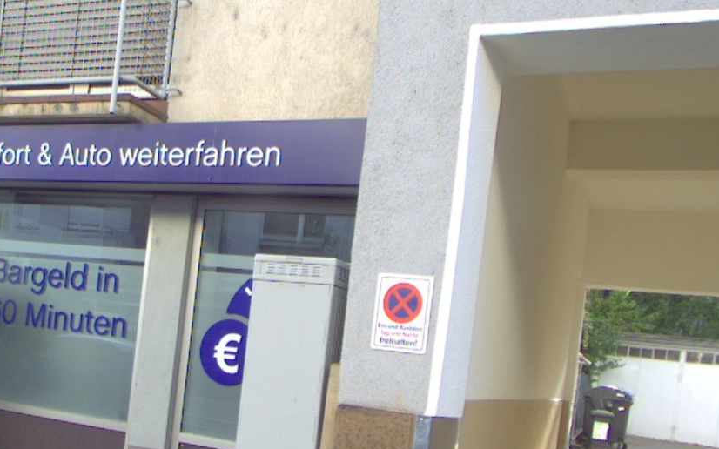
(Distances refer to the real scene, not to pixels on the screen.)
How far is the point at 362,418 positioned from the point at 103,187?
10.6 feet

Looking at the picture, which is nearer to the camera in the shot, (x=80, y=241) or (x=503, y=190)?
(x=503, y=190)

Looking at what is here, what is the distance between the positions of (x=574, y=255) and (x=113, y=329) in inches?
288

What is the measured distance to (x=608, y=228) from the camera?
1470 cm

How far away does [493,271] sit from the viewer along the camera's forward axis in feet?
19.2

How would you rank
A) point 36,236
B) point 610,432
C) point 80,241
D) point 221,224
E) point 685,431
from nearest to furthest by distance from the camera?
point 221,224 < point 36,236 < point 80,241 < point 610,432 < point 685,431

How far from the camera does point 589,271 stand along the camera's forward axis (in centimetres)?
1464

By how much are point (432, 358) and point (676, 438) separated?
25.6 m

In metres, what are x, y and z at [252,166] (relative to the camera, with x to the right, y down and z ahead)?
(-0.76, -0.40, 6.20)

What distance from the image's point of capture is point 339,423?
475cm

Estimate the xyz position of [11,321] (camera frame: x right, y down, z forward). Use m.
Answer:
(-3.17, 0.81, 7.45)

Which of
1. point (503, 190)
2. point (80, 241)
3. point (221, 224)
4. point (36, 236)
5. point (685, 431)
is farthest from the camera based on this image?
point (685, 431)

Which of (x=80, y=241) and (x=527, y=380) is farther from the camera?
(x=80, y=241)

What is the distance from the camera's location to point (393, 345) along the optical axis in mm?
4736

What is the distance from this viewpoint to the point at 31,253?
788cm

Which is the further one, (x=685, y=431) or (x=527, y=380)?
(x=685, y=431)

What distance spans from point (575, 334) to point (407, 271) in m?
10.5

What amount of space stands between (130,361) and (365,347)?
287 cm

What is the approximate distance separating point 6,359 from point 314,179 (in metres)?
3.53

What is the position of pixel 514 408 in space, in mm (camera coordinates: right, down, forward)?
(1279, 1501, 7540)

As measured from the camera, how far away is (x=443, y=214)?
4.79 metres

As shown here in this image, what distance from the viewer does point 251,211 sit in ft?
22.2

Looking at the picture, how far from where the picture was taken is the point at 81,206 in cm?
832
